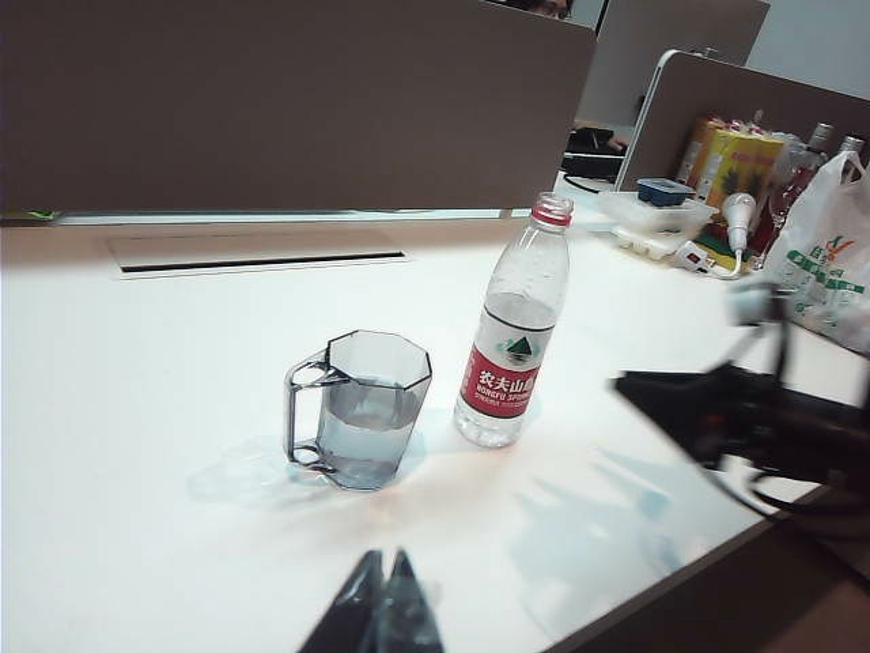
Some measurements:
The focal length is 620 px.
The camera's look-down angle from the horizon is 28°.
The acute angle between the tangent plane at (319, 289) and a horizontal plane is 0°.
